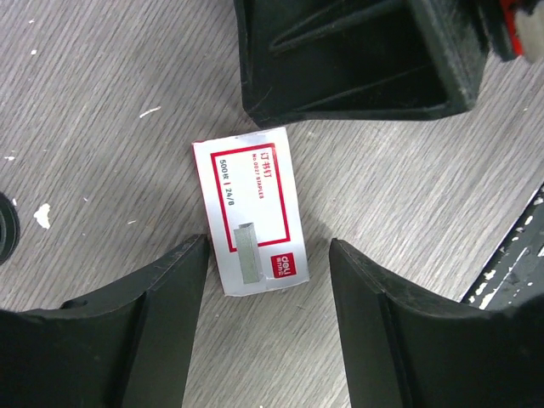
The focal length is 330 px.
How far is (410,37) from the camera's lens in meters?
0.070

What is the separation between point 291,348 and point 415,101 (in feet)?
0.436

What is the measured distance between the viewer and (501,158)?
0.161 metres

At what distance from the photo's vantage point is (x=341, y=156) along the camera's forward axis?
0.153m

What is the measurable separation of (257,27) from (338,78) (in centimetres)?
2.6

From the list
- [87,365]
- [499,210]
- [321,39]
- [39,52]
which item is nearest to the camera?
[87,365]

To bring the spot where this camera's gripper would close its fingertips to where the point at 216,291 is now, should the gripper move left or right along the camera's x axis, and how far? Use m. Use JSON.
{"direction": "left", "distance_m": 0.024}

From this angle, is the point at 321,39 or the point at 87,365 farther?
the point at 321,39

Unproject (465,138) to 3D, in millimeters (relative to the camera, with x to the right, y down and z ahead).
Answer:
(92, -32, 158)

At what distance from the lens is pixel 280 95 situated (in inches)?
4.14

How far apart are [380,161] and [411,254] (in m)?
0.049

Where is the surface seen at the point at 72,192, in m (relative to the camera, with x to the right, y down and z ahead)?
(-0.087, -0.006, 0.143)

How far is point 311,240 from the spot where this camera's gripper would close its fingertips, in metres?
0.022

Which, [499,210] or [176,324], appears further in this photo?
[499,210]

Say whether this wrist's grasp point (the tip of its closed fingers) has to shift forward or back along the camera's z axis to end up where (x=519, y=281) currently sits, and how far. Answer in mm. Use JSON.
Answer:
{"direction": "forward", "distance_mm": 21}

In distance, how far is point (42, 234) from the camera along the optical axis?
14.4 cm

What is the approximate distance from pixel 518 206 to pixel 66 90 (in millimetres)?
217

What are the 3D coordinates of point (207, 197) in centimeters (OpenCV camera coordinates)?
(-2.7, -0.3, 14.0)

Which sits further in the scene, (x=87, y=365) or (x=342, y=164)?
(x=342, y=164)

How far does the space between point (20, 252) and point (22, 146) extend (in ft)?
0.152

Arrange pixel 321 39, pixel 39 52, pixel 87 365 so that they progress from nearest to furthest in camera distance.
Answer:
pixel 87 365
pixel 321 39
pixel 39 52

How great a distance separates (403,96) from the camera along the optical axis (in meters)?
0.074

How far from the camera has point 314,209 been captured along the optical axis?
15.5 cm

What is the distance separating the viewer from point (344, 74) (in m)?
0.086

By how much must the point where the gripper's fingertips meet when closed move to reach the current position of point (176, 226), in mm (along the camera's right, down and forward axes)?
(-41, -7, 0)

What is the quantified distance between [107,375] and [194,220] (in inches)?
3.68

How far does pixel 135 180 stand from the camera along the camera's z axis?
0.477 feet
